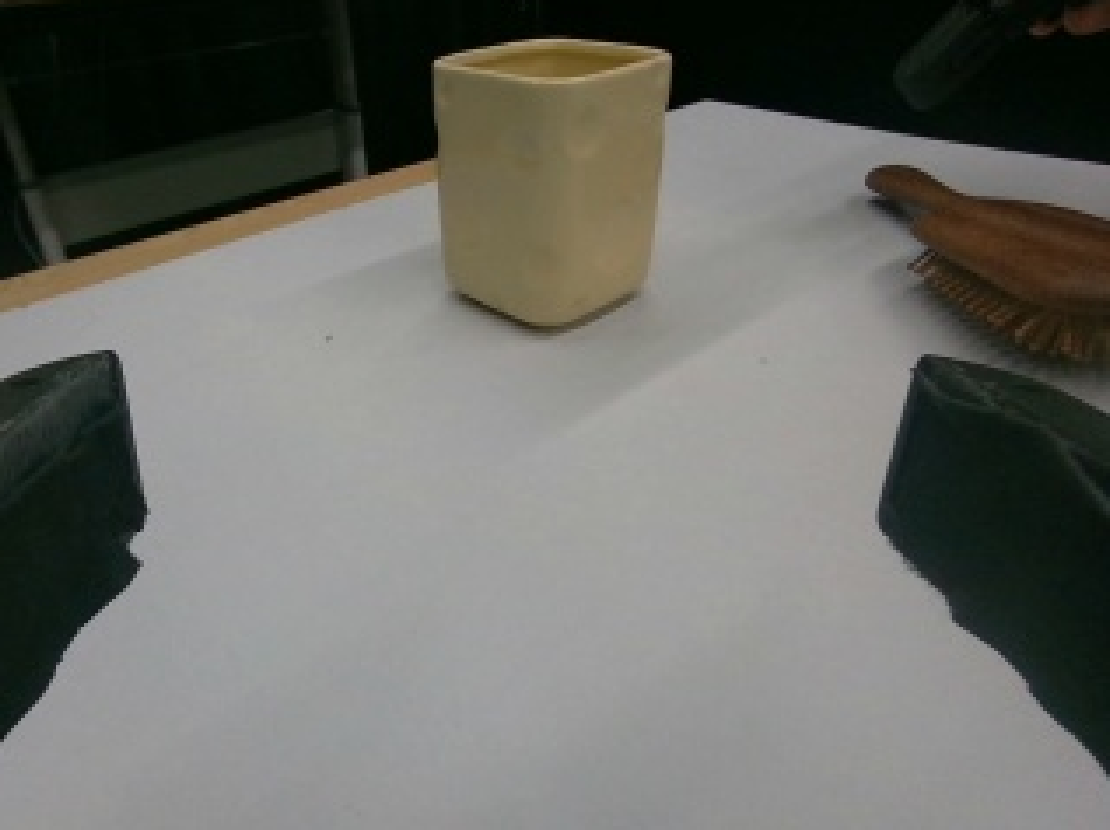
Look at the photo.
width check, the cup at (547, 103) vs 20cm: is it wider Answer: no
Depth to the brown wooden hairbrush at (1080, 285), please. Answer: 27.8cm
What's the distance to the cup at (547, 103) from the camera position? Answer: 28.8cm
